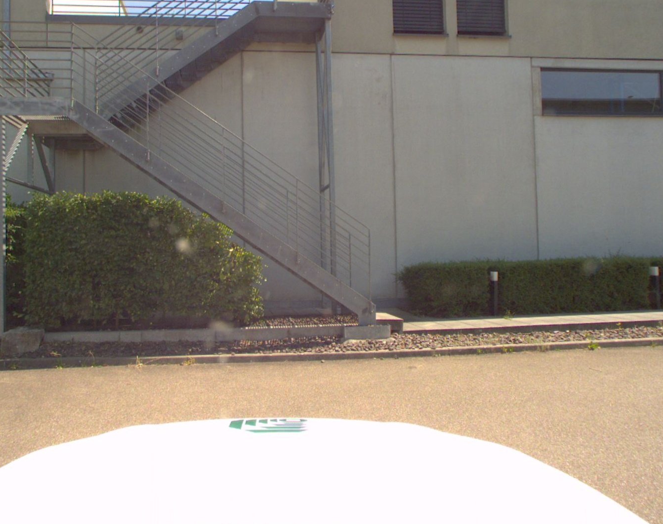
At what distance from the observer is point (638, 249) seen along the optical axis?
1064 cm

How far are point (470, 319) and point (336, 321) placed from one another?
2.28m

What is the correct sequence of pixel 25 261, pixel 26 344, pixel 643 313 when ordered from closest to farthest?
pixel 26 344
pixel 25 261
pixel 643 313

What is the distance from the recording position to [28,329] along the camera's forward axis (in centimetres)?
584

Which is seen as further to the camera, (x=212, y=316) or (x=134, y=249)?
(x=212, y=316)

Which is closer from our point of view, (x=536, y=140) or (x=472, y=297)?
(x=472, y=297)

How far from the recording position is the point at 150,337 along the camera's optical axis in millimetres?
6322

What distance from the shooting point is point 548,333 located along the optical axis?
7.53m

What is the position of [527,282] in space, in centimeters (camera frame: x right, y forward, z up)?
(320, 874, -32)

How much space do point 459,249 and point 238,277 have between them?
16.1 feet

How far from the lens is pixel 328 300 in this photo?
30.1 feet

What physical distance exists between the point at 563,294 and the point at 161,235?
6.76 m

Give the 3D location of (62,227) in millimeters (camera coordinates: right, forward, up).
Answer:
(-3589, 5924, 445)

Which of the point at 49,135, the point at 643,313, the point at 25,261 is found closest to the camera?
the point at 25,261

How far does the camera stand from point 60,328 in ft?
21.7

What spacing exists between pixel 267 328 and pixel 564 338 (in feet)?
13.5

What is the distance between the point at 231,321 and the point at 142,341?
1.38 m

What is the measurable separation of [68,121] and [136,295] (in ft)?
9.99

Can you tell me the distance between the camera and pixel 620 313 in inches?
336

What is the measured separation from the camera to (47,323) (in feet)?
19.8

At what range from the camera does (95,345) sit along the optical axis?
6.01 m

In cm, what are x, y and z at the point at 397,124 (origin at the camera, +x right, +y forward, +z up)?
(119, 940, 262)

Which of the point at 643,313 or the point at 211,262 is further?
the point at 643,313
